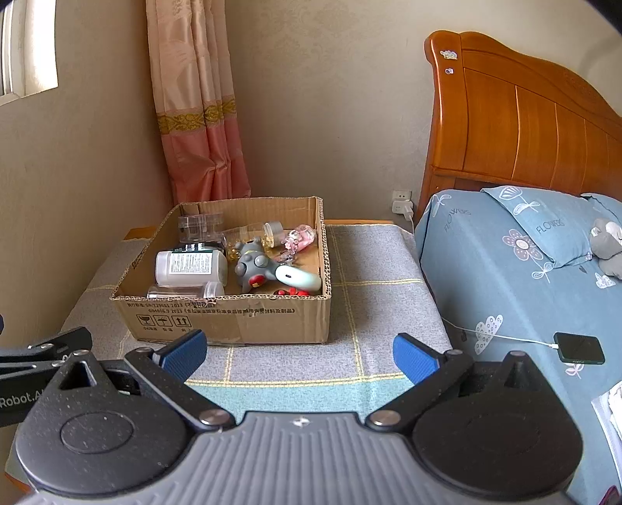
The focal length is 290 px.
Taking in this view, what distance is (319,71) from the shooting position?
2.823ft

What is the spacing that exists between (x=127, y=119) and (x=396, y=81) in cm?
89.7

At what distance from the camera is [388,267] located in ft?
1.43

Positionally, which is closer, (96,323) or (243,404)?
(243,404)

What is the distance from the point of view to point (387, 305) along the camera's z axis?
0.37 metres

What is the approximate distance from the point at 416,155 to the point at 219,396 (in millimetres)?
1111

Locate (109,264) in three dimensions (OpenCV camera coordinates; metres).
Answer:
(-0.350, -0.002, 0.449)

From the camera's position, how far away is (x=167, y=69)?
553 mm

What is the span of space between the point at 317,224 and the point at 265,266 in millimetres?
129

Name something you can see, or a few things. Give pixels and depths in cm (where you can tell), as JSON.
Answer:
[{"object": "pink glittery ornament", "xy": [299, 237], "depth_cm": 43.2}, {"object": "phone", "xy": [579, 348]}, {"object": "wooden headboard", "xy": [525, 124], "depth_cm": 75.6}, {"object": "table cloth", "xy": [373, 280], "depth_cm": 41.3}, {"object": "blue floral cover", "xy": [505, 280], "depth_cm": 55.5}, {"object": "label", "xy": [191, 268], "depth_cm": 32.7}]

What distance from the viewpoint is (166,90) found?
592mm

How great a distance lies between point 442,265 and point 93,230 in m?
0.96

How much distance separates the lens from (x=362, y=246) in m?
0.48

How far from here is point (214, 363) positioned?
307 mm

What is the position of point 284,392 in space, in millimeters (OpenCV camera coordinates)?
(-16, 131, 280)

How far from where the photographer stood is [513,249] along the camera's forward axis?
0.64 meters

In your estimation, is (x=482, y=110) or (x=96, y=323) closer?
(x=96, y=323)

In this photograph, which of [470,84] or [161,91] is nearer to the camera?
[161,91]
